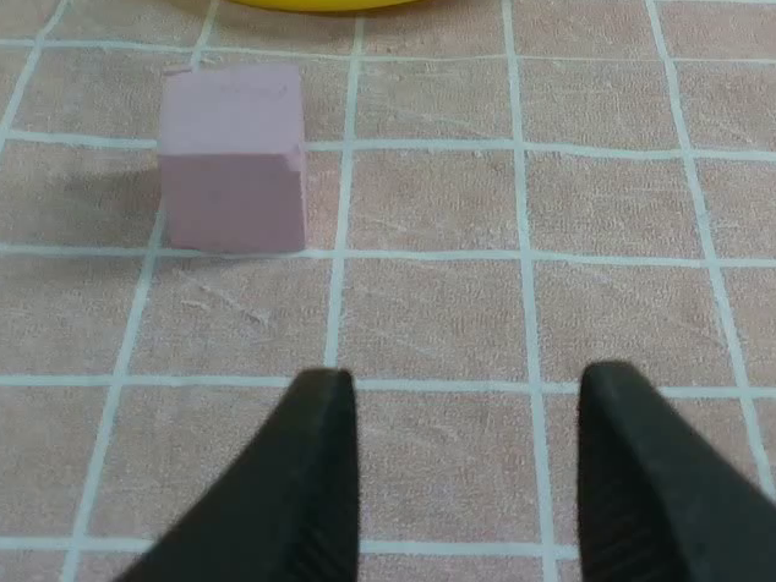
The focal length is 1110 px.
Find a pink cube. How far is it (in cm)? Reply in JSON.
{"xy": [230, 155], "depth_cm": 26.1}
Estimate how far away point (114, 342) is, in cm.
26.3
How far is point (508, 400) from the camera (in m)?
0.254
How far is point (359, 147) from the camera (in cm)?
31.4
